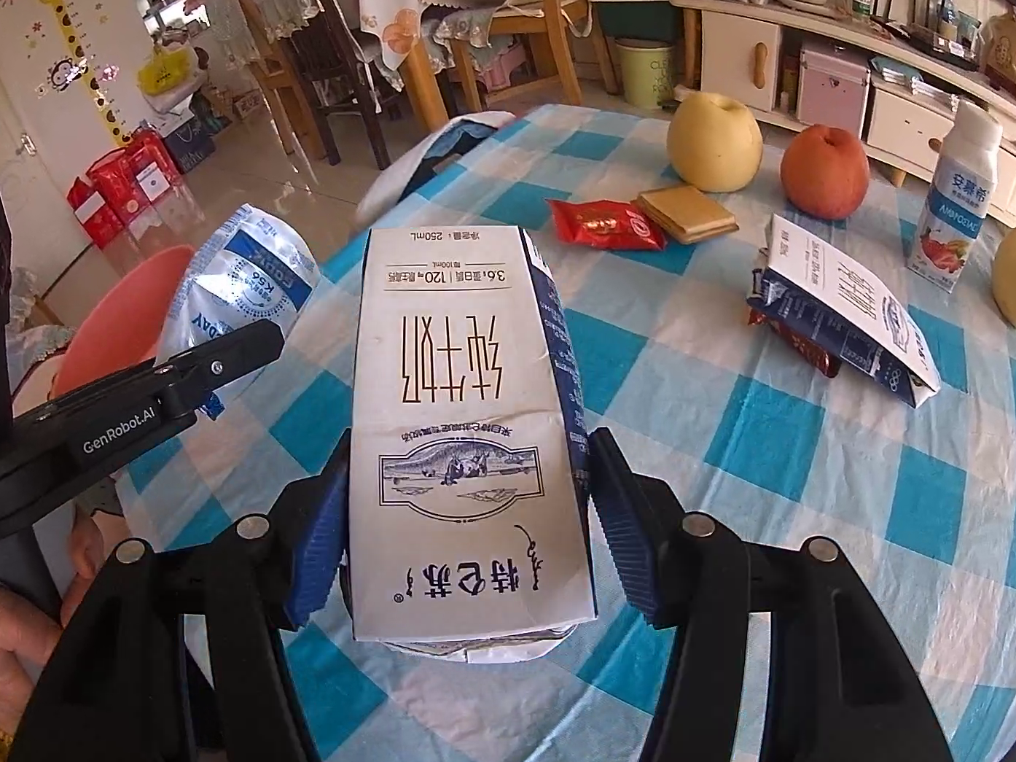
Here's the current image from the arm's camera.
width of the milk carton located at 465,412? about 58 mm
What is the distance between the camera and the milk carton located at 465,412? about 110 mm
